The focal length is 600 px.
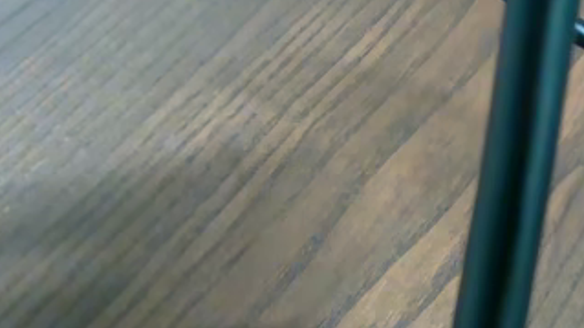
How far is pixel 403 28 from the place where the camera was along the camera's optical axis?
0.214 m

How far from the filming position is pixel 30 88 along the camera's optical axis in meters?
0.225

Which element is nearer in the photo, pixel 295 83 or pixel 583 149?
pixel 583 149

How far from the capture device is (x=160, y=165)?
0.644 feet

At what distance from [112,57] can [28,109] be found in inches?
1.33

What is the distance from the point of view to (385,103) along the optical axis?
0.643 feet

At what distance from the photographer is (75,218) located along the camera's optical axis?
190 millimetres

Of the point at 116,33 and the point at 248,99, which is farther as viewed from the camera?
the point at 116,33

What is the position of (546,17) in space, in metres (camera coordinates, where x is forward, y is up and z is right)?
(0.047, 0.012, 0.020)

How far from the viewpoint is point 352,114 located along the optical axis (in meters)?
0.196

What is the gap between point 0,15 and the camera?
0.824ft

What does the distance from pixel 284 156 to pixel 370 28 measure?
2.42 inches

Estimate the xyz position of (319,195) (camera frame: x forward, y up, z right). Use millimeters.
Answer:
(180, -10, 9)

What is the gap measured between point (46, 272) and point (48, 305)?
0.011m

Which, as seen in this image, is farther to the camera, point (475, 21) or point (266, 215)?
point (475, 21)

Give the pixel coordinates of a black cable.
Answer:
(508, 156)

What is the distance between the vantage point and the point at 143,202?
0.621 ft

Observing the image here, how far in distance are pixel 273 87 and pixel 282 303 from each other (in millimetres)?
79
